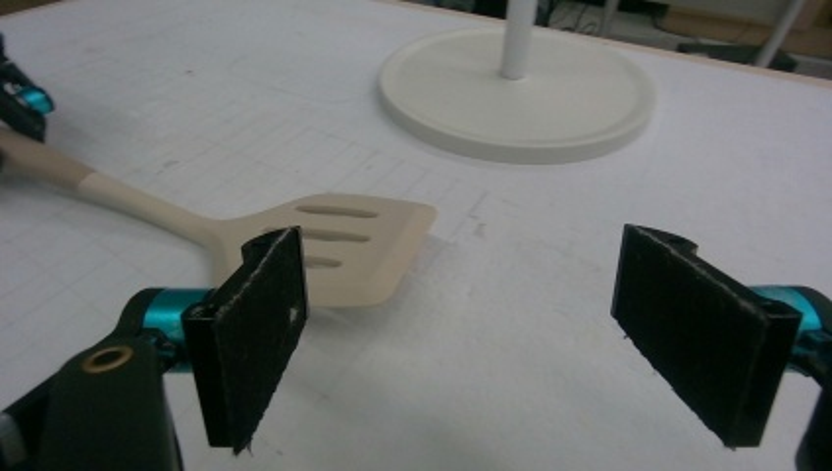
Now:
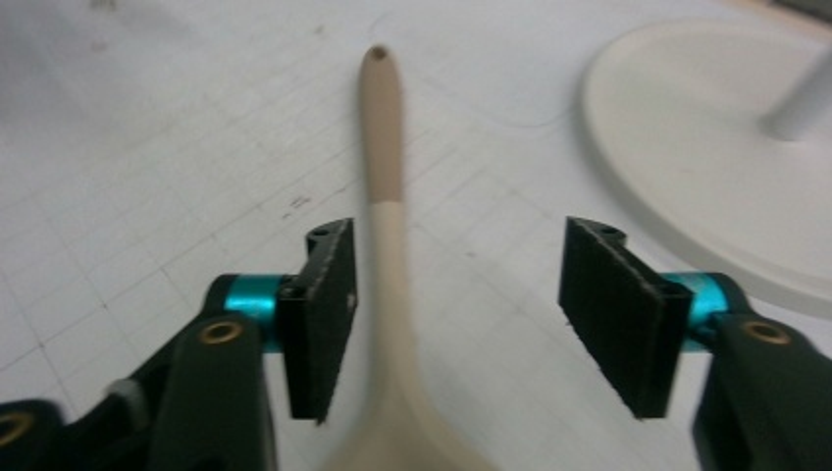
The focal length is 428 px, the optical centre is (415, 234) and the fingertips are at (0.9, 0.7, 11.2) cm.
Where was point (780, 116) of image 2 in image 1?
[504, 67]
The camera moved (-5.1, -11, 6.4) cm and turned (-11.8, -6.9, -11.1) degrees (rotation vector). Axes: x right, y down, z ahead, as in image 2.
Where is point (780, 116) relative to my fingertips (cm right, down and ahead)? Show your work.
Match in image 1: (504, 67)
Lens distortion: small
With the camera's turn undone = (504, 67) rotated by (11.8, 6.9, 11.1) degrees = (618, -24)
Shift in x = 618 - 780 = -162 px
Pixels from centre = 618 - 415 = 203 px
Depth = (focal length · move right - pixels from centre · move ahead) / shift = (428 · (-5.1) - 203 · 6.4) / (-162) = (-2182.8 - 1299.2) / (-162) = -3482 / (-162) = 21.5 cm
Right of the camera ≈ 18.5 cm
Down from the camera ≈ -6.0 cm
From the fingertips = (right, down, depth) - fingertips = (18.5, -6.0, 21.5) - (0.9, 0.7, 11.2) = (17.6, -6.7, 10.3) cm
If I closed now, would that point be between the fingertips? no
